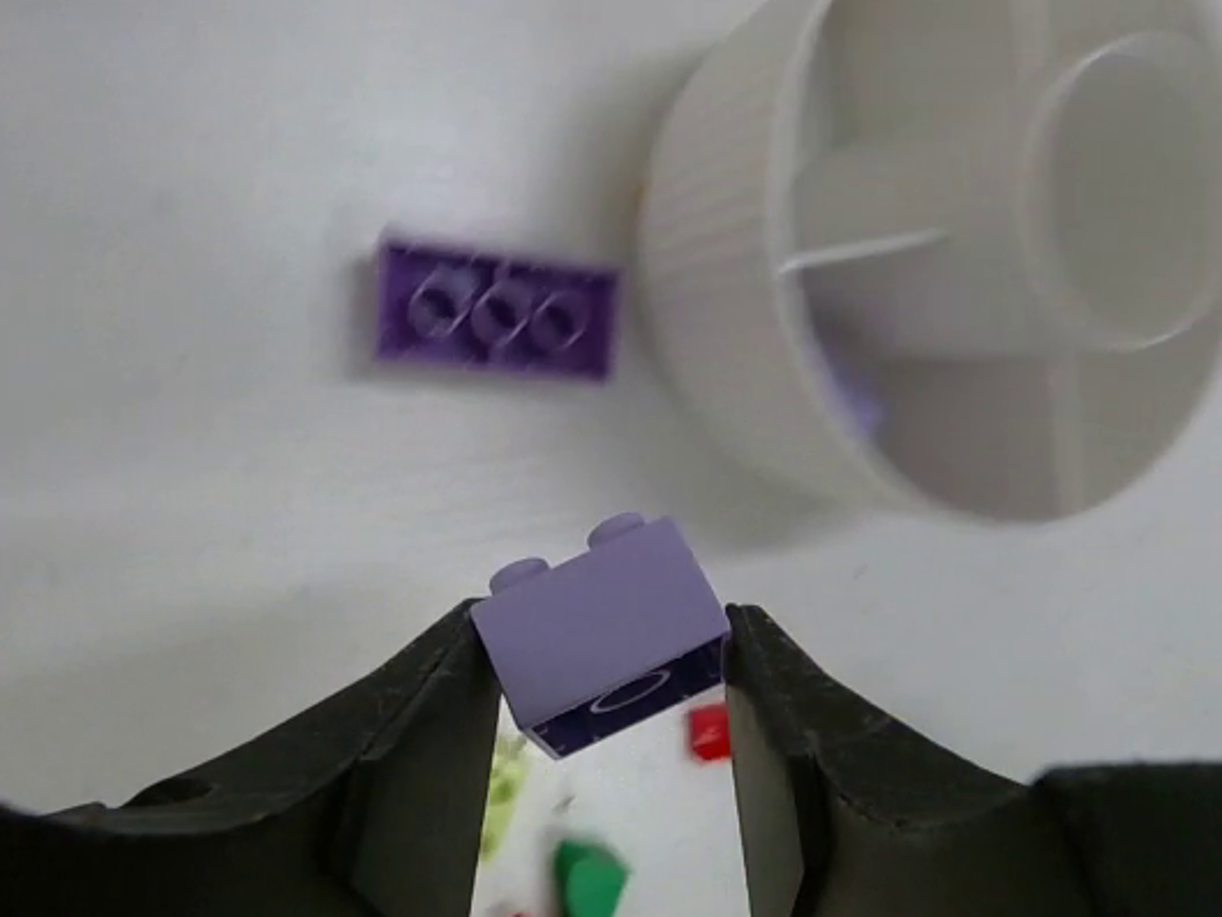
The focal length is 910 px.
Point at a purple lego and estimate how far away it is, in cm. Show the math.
Location: (604, 638)
Edges: (500, 678), (706, 582)
Span in the image = sqrt((706 - 500)^2 + (678 - 582)^2) = 227 px
Actual span ≈ 3.3 cm
Distance from the camera = focal length * actual span / span in the image = 910 * 3.3 / 227 = 13.2 cm
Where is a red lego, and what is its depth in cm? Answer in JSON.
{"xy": [708, 719], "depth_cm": 28.9}
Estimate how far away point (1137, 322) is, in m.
0.192
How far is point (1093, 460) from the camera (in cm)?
22.4
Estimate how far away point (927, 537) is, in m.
0.319
